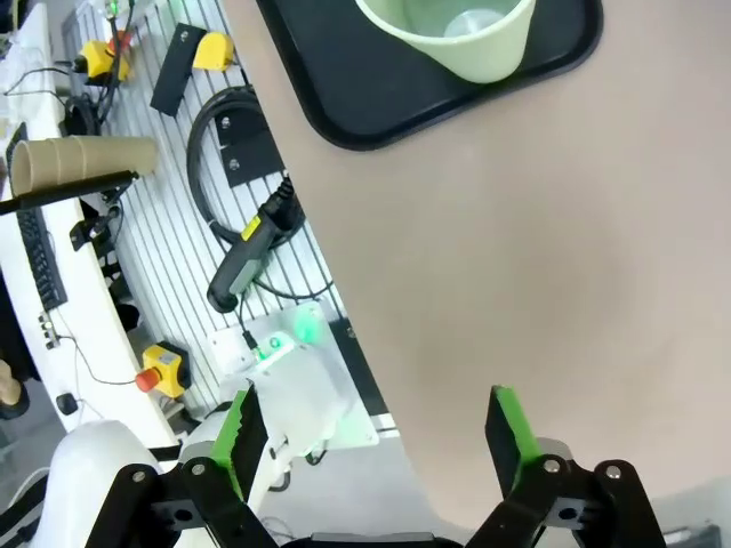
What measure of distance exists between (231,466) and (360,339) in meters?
0.300

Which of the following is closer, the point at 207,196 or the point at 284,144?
the point at 284,144

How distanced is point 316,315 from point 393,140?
1.027 feet

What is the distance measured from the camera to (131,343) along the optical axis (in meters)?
0.731

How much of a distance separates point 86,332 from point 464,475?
2.565 ft

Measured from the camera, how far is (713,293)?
26.1 centimetres

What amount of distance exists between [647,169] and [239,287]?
0.516 m

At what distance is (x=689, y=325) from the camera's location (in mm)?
277

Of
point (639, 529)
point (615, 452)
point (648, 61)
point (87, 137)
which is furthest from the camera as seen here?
point (87, 137)

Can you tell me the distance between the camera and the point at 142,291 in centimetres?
70.3

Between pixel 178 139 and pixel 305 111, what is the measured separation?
1.199 ft

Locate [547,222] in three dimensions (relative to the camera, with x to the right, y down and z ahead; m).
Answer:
(0.139, -0.050, 0.303)

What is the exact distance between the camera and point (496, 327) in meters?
0.344

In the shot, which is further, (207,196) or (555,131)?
(207,196)

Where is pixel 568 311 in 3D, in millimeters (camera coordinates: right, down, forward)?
(163, 21, 316)

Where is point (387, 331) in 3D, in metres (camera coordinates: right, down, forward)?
(0.016, 0.043, 0.383)

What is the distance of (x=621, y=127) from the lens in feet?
0.849

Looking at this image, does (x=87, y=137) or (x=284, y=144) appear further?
(x=87, y=137)

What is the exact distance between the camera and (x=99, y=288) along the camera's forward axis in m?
0.673

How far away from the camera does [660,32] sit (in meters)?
0.220

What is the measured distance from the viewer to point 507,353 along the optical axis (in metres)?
0.346

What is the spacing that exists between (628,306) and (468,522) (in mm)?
299

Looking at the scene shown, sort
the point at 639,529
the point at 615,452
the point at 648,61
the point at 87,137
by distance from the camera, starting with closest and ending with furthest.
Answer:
1. the point at 639,529
2. the point at 648,61
3. the point at 615,452
4. the point at 87,137
